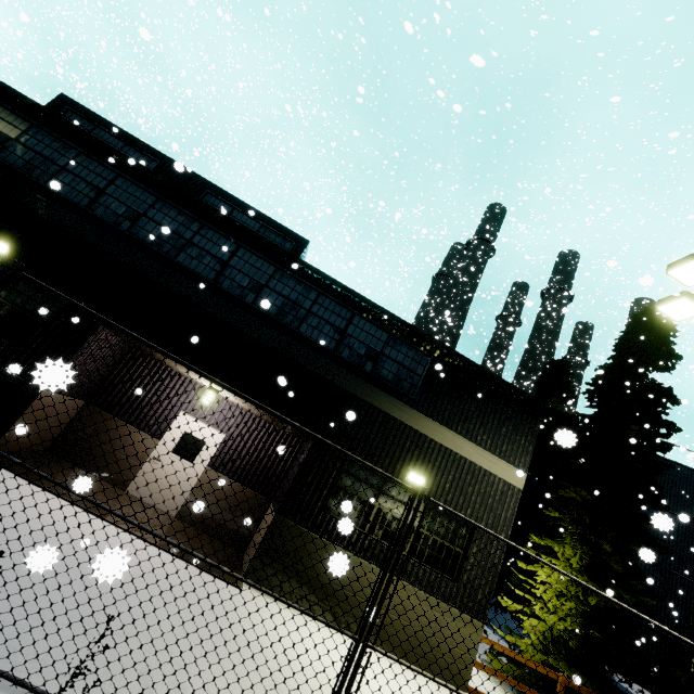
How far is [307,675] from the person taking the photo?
18.2 ft

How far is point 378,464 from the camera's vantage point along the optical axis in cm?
921

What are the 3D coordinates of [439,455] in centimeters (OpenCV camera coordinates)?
(258, 304, 967)

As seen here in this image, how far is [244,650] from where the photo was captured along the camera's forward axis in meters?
5.28

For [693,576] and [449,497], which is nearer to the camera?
[449,497]

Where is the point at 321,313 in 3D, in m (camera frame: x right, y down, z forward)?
(-0.75, -0.97, 10.17)

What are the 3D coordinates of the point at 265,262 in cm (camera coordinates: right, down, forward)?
(-241, -247, 1020)

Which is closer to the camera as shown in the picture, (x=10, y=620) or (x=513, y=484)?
(x=10, y=620)

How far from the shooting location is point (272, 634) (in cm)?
620

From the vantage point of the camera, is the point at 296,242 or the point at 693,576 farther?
the point at 693,576

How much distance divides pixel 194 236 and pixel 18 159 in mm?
4904

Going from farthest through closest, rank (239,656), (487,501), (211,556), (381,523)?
(487,501), (381,523), (211,556), (239,656)

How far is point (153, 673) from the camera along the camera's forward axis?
3906 mm

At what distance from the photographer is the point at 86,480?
3.37 m

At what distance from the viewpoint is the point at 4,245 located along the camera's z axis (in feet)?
27.5

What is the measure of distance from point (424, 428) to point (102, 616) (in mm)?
7628

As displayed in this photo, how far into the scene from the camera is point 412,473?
9180 millimetres

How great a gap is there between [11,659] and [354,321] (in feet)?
28.5

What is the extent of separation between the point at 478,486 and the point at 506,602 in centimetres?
643

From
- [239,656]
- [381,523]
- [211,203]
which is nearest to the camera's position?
[239,656]

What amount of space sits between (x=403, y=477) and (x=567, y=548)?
744 cm

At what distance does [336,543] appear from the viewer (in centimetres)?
840

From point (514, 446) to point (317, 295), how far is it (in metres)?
7.37
